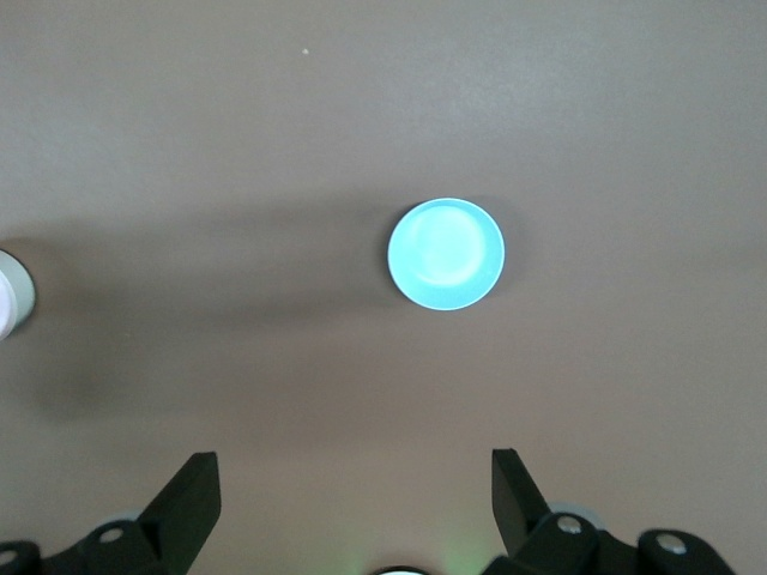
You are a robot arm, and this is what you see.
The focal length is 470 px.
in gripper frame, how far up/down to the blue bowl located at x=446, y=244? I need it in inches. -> up by 2.7 inches
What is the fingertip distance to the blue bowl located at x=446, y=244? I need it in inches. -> 15.0 inches
